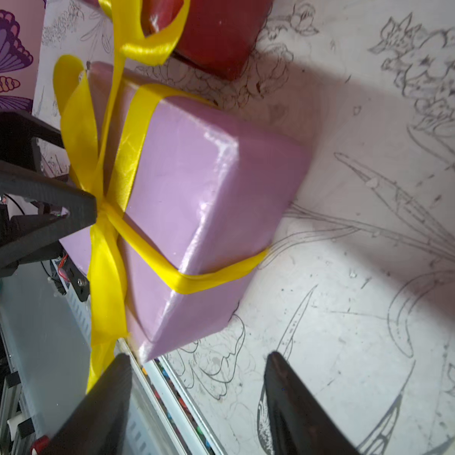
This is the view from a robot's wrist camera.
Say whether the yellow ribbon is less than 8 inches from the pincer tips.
yes
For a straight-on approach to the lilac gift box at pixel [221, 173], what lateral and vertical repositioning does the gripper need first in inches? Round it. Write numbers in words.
right zero inches and up two inches
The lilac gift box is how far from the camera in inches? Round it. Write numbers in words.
four inches
